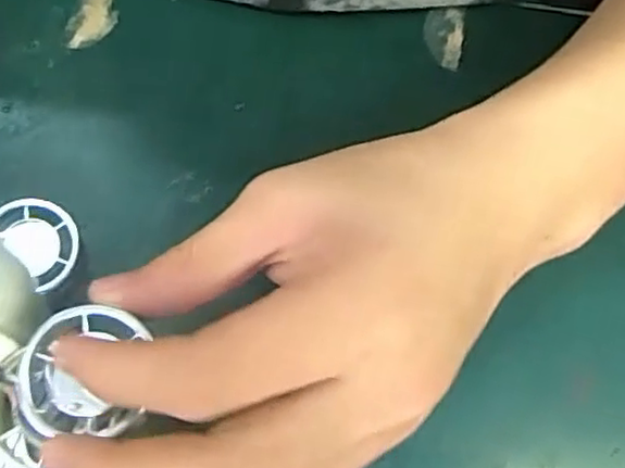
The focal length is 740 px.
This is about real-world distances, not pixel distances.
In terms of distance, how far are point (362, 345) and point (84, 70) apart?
197 millimetres

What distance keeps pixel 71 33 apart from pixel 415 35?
145 mm

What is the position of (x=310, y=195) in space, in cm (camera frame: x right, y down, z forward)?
(-0.1, -1.0, 19.9)

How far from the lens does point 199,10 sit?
1.024 ft

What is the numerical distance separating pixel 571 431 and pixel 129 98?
0.713 feet

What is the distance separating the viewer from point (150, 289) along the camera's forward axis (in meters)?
0.20

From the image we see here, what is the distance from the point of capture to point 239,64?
307 millimetres

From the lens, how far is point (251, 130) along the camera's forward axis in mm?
297

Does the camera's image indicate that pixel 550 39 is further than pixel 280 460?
Yes

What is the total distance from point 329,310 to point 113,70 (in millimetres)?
182

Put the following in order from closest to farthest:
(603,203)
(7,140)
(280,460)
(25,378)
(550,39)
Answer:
(280,460)
(25,378)
(603,203)
(7,140)
(550,39)

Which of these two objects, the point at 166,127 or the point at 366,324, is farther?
the point at 166,127

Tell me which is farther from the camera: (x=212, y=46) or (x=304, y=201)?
(x=212, y=46)

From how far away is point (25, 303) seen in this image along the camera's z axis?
0.21 m

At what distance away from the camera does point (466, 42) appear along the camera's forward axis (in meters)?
0.32

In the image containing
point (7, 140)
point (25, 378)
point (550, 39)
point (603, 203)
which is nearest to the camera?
point (25, 378)

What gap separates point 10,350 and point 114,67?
14.3cm

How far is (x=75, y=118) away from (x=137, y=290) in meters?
0.13

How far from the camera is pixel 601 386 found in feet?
0.98

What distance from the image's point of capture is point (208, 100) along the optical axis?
0.30 meters

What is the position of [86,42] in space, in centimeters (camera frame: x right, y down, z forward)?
(-9.6, -8.1, 30.5)

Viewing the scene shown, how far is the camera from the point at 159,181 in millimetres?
292

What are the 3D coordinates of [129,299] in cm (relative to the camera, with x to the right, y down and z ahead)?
(-5.1, 1.8, 19.9)
